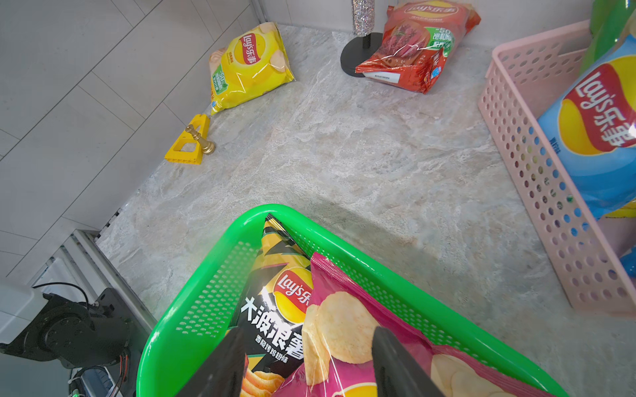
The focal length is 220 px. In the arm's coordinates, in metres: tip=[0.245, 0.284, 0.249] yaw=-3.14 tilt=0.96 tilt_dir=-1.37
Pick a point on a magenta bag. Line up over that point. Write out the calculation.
Magenta bag: at (349, 379)
Where the gripper would land: (343, 335)
Gap right in the image ≈ 0.004 m
Gap up in the image ≈ -0.027 m
Image right, in the arm's axes = (cos(yaw), sin(yaw)) = (cos(-3.14), sin(-3.14)) = (-1.000, -0.002)
Image up, in the arm's axes = (-sin(yaw), cos(yaw)) = (0.002, -1.000)
Move = gap right * image right + gap up * image up = 0.004 * (-1.000, -0.002) + (-0.027) * (0.002, -1.000) = (-0.004, 0.027) m
Goal = tip + move = (0.245, 0.284) + (-0.004, 0.027) = (0.241, 0.311) m
Length of the move = sqrt((-0.004)^2 + 0.027^2) = 0.027 m
Lined up before the move (within 0.02 m)? 0.027 >= 0.02, so no
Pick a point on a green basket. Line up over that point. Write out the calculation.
Green basket: at (188, 332)
Where the gripper would land: (343, 335)
Gap right in the image ≈ -0.213 m
Gap up in the image ≈ -0.001 m
Image right, in the arm's axes = (cos(yaw), sin(yaw)) = (cos(-3.14), sin(-3.14)) = (-1.000, -0.002)
Image up, in the arm's axes = (-sin(yaw), cos(yaw)) = (0.002, -1.000)
Move = gap right * image right + gap up * image up = -0.213 * (-1.000, -0.002) + (-0.001) * (0.002, -1.000) = (0.213, 0.001) m
Goal = tip + move = (0.245, 0.284) + (0.213, 0.001) = (0.458, 0.285) m
Length of the move = sqrt(0.213^2 + 0.001^2) = 0.213 m
Lined up before the move (within 0.02 m)? 0.213 >= 0.02, so no
